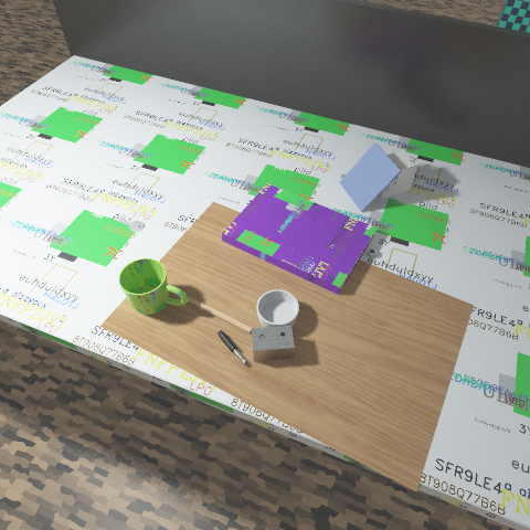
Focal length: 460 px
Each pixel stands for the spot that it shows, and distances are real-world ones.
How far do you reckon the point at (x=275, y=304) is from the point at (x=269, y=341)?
Around 0.092m.

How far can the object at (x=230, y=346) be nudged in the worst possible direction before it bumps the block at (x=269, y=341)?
Around 0.010m.

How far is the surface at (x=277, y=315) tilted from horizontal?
Around 0°.

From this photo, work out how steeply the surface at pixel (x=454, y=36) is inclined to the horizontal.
Around 90°.

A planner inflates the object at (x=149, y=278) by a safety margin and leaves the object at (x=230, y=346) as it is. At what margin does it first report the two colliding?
Around 0.069m.

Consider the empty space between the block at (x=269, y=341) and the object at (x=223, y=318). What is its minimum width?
Around 0.010m.

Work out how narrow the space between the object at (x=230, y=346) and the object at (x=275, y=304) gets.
Around 0.055m.

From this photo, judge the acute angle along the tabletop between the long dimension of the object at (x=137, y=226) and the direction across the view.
Around 25°.

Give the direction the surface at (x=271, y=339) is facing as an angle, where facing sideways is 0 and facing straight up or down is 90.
Around 89°.

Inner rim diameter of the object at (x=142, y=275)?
Around 0.069m.

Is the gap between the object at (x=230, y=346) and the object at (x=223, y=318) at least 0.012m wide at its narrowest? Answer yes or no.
Yes.

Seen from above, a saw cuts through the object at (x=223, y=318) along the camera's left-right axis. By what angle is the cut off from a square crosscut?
Around 60°.

